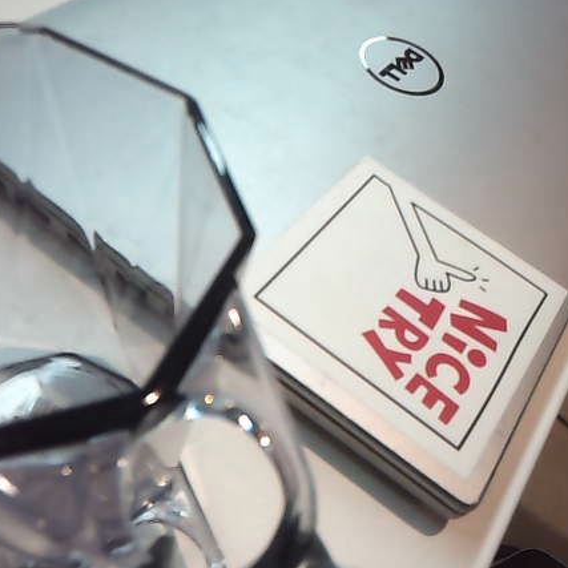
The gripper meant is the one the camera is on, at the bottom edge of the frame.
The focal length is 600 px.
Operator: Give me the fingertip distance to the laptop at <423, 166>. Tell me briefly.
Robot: approx 183 mm
